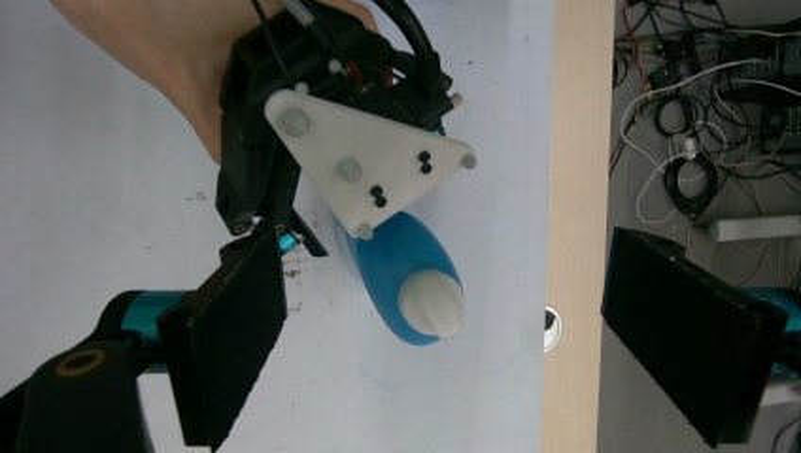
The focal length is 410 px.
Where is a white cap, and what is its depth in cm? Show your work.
Pixel: (431, 297)
Opposite edges: (398, 299), (462, 305)
Size in the image = sqrt((462 - 398)**2 + (305 - 299)**2) = 64 px
True size ~ 3.3 cm
Depth = focal length * true size / size in the image = 410 * 3.3 / 64 = 21.1 cm
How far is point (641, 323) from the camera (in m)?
0.091
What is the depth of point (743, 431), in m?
0.069
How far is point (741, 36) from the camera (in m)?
1.259
